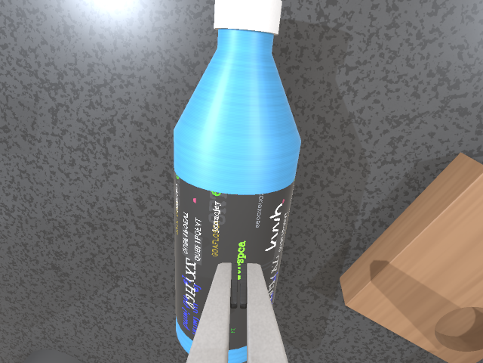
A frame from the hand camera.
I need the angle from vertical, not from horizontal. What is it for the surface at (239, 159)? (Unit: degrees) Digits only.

78

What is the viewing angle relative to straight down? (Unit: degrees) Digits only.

25

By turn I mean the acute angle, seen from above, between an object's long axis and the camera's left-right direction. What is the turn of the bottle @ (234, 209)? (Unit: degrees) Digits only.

85

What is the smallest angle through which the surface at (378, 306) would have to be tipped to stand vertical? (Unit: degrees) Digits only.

90

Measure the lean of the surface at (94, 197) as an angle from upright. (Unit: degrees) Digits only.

90

